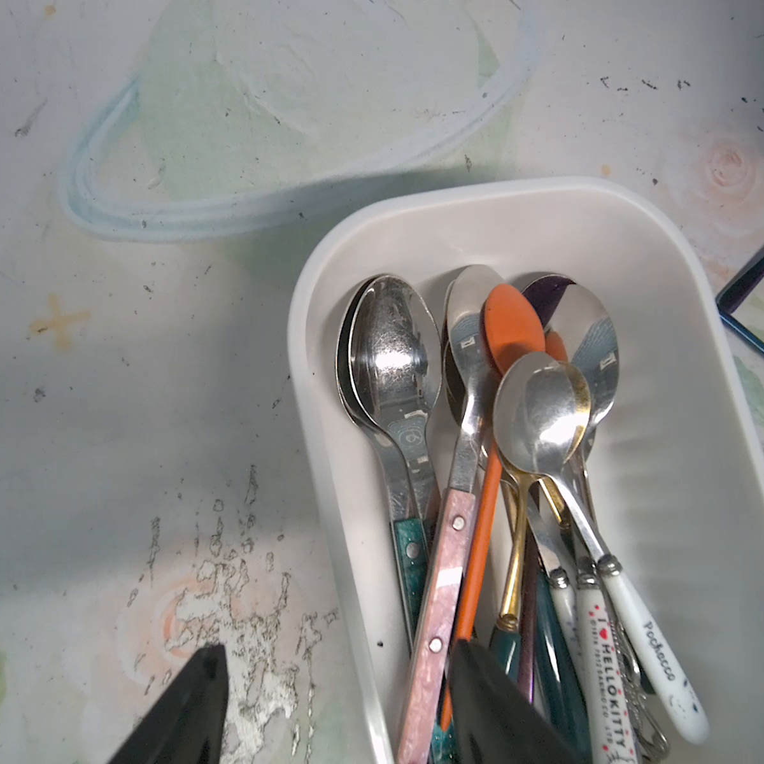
What forward distance along the approach axis separates the fingertips from the white storage box located at (x=700, y=504) in centimetres? 8.3cm
Which way to the white storage box located at (x=700, y=504) from the tool tip, left or right? right
